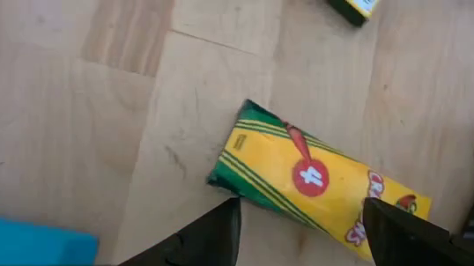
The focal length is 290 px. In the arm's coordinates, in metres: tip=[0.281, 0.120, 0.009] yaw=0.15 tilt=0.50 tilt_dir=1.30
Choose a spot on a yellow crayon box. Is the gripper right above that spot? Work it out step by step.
Yellow crayon box: at (319, 183)
Going straight down, the gripper lands at: (304, 208)
Gap right in the picture ≈ 0.006 m
Gap up in the picture ≈ 0.009 m
Picture right, in the arm's axes = (cos(yaw), sin(yaw)) = (cos(0.15), sin(0.15)) = (0.989, 0.149)
Picture up, in the arm's axes = (-sin(yaw), cos(yaw)) = (-0.149, 0.989)
Move = gap right · picture right + gap up · picture up = 0.006 · (0.989, 0.149) + 0.009 · (-0.149, 0.989) = (0.005, 0.010) m
Goal = tip + move = (0.281, 0.120) + (0.005, 0.010) = (0.286, 0.130) m
Distance to move = √(0.005² + 0.010²) = 0.011 m
Lined up (within 0.02 m)? 0.011 < 0.02, so yes
